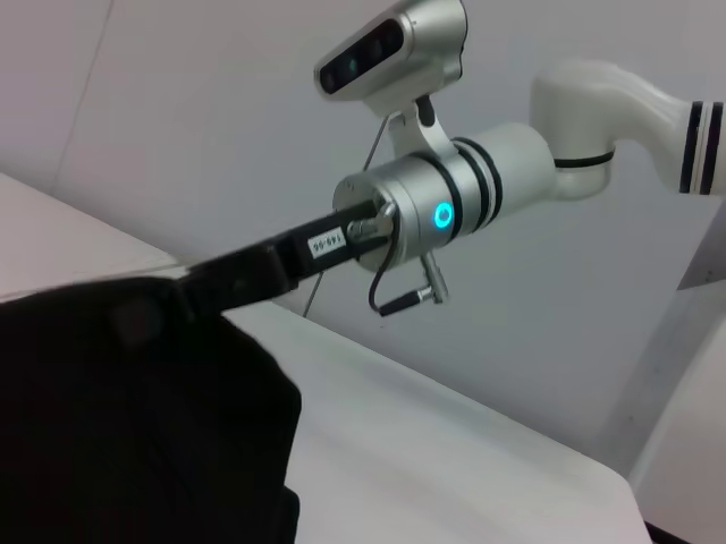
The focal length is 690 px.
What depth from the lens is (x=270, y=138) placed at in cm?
85.6

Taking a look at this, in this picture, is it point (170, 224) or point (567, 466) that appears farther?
point (170, 224)

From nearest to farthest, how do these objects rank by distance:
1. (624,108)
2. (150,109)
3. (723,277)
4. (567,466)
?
1. (624,108)
2. (567,466)
3. (150,109)
4. (723,277)

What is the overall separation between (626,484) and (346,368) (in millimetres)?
324

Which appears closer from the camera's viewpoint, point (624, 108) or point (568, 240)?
point (624, 108)

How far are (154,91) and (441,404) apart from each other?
523 mm

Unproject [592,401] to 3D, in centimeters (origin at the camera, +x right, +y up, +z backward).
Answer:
(27.9, -14.9, -81.9)

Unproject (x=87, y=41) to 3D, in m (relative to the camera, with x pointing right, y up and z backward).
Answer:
(-0.338, 0.297, -0.884)

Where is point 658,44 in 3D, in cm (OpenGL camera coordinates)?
(32.9, 25.2, -75.8)

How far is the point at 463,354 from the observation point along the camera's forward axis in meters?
0.840

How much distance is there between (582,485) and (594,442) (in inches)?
5.83

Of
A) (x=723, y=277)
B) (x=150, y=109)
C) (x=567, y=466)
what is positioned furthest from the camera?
(x=723, y=277)

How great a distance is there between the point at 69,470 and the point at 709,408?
2.405 m

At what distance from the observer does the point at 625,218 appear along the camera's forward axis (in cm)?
78.9

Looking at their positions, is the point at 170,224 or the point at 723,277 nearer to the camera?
the point at 170,224

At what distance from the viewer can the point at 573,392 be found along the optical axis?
822mm

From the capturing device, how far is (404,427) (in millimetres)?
642

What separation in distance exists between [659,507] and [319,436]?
7.422 ft

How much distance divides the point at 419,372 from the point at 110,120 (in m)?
0.505

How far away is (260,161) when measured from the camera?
86.2 cm

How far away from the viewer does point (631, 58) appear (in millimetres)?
766

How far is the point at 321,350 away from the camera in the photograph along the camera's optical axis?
758mm

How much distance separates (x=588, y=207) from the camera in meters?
0.795
